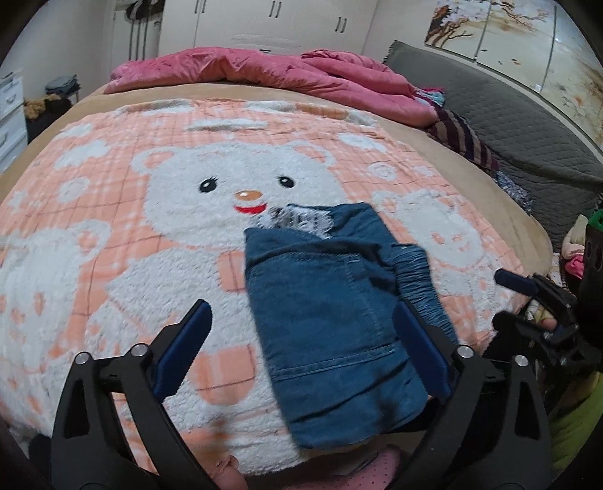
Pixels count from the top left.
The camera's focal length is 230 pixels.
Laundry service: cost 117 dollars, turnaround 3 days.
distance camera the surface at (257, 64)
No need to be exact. ~76 cm
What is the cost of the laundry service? The laundry service costs 117 dollars.
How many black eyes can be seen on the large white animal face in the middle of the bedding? Two eyes
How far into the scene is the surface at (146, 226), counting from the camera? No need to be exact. ~22 cm
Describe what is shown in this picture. A robotic or hand-held gripper reaches toward a folded blue denim garment lying on a bed with a peach and white bear-patterned blanket, in a bedroom with white cabinets.
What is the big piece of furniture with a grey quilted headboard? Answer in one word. Bed
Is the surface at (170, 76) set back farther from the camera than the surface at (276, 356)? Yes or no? yes
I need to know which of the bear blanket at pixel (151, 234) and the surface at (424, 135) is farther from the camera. the surface at (424, 135)
